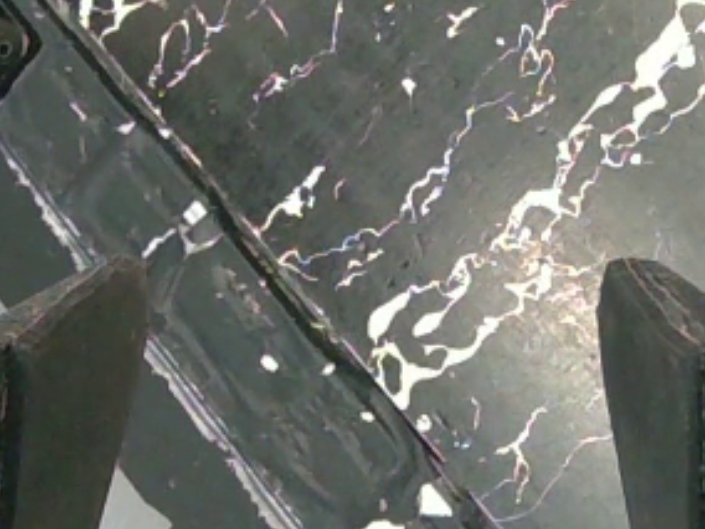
In camera coordinates, pixel x=117, y=175 has a depth of 46.4 cm.
Ranking pixel x=85, y=428 and pixel x=88, y=65 by depth, the farther comes out as pixel x=88, y=65.
Comparing pixel x=125, y=167 and pixel x=579, y=177, the smaller distance from the camera belongs to pixel x=579, y=177.
